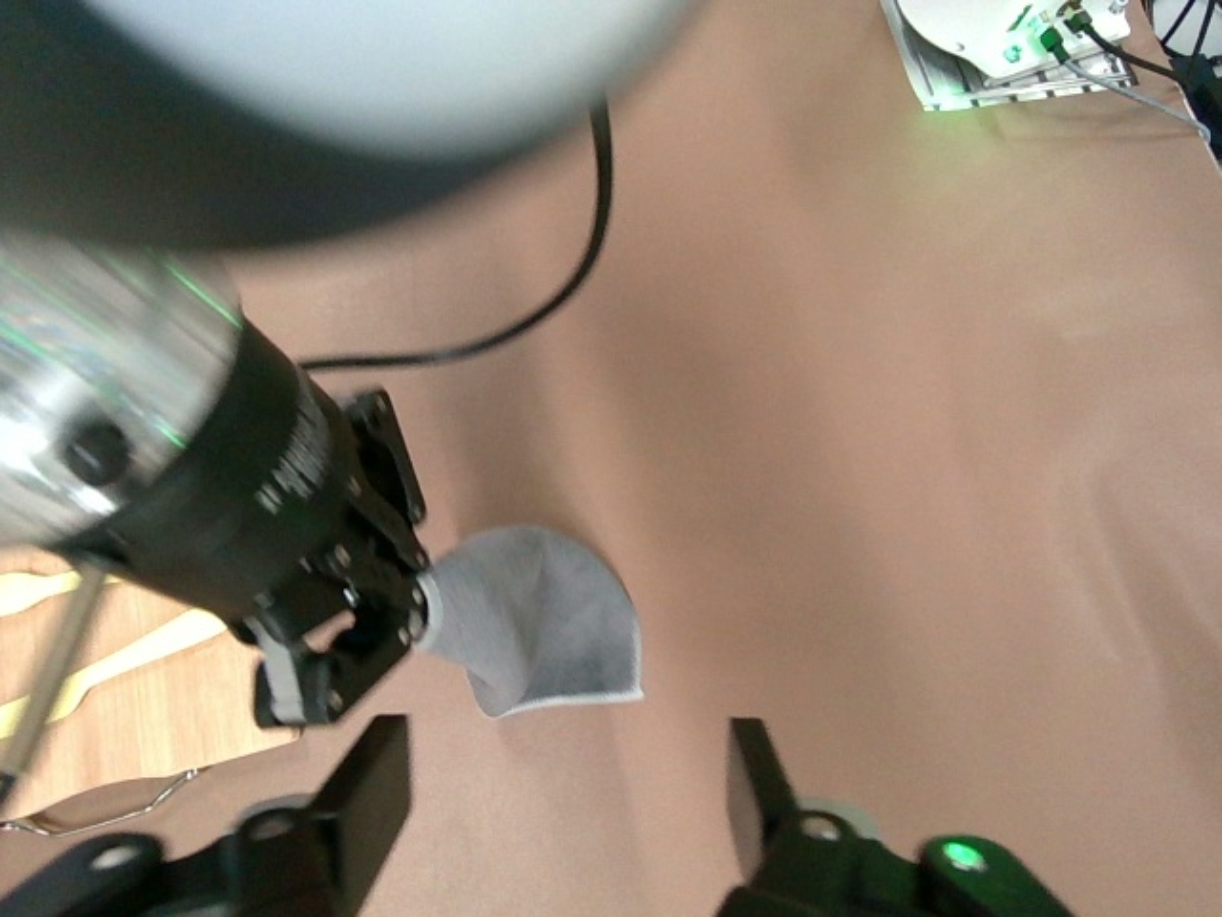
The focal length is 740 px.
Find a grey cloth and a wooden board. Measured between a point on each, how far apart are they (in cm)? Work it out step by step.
Grey cloth: pixel (527, 610), depth ≈ 50.8 cm
Wooden board: pixel (176, 715), depth ≈ 47.5 cm
Offset across the image ≈ 23.3 cm
Depth offset = 50.8 - 47.5 = 3.3 cm
Total distance = √(offset across the image² + depth offset²) = √(23.3² + 3.3²) = 23.5 cm
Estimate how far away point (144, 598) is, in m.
0.492
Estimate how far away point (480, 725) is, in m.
0.500
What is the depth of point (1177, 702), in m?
0.538
